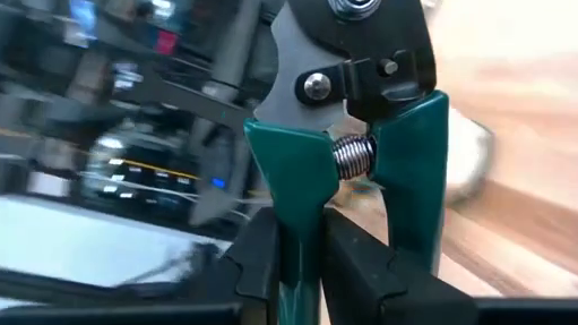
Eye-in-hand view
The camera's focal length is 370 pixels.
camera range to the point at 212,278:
6 centimeters
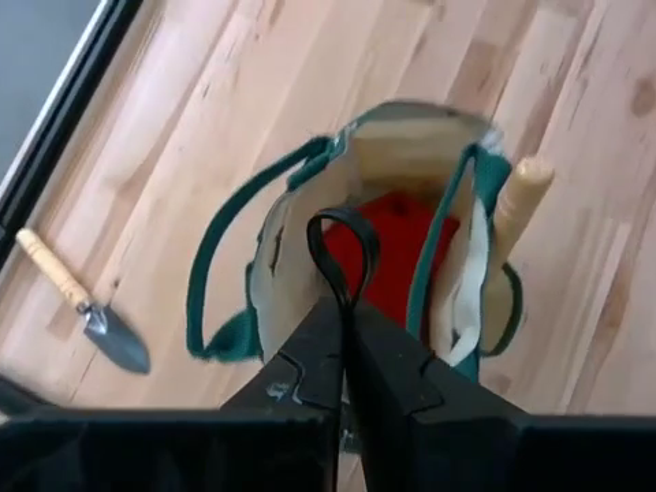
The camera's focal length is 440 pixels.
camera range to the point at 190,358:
37 centimeters
